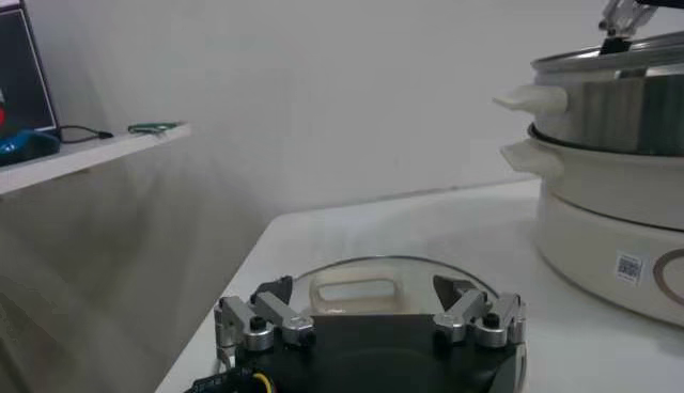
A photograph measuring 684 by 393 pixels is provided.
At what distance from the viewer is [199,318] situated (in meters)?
0.841

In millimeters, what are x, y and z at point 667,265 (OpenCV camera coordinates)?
(245, 50, 265)

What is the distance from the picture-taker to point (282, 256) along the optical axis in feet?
1.761

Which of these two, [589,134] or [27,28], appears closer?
[589,134]

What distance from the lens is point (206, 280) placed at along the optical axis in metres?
0.802

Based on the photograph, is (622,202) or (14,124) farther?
(14,124)

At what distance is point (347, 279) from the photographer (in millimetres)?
321

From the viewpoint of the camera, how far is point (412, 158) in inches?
26.37

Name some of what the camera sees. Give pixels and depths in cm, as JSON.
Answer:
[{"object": "steamer", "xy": [609, 215], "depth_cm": 29.3}]

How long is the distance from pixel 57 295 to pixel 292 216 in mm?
659

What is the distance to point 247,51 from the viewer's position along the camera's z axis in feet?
2.080

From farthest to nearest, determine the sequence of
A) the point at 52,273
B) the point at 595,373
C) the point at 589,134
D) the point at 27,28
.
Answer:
the point at 52,273, the point at 27,28, the point at 589,134, the point at 595,373

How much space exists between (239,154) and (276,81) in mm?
160

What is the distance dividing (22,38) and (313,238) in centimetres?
60.3

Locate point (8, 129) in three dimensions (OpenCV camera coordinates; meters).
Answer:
(-0.597, -0.124, 0.616)

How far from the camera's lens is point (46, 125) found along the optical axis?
0.615 meters

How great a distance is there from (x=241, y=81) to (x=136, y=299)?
585 mm

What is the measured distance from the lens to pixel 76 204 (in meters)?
0.768
